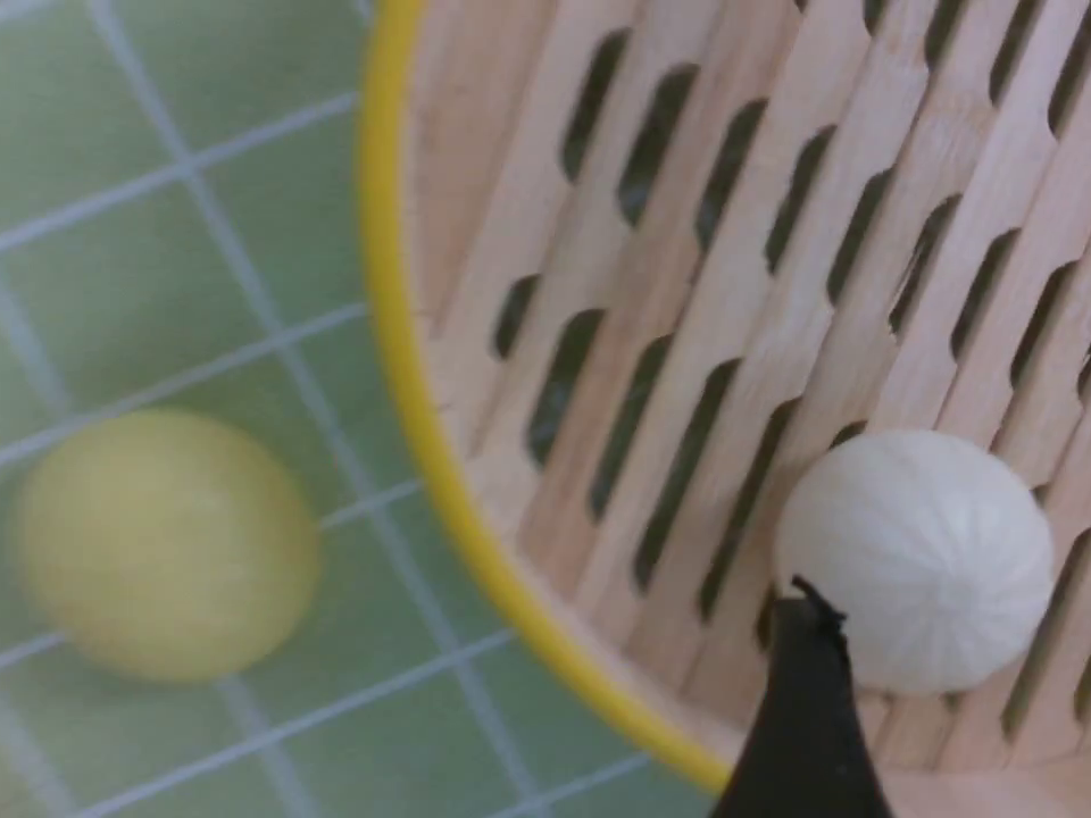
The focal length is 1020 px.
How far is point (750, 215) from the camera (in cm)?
20.3
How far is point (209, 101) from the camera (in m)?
0.22
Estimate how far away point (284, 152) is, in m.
0.22
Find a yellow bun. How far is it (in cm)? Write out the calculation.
Position in the image: (161, 526)
Endpoints: (69, 438), (267, 654)
Span in pixels = sqrt((267 - 69)^2 + (654 - 438)^2) = 293 px
Actual span ≈ 5.8 cm
Distance = focal length * actual span / span in pixels = 1020 * 5.8 / 293 = 20.2 cm
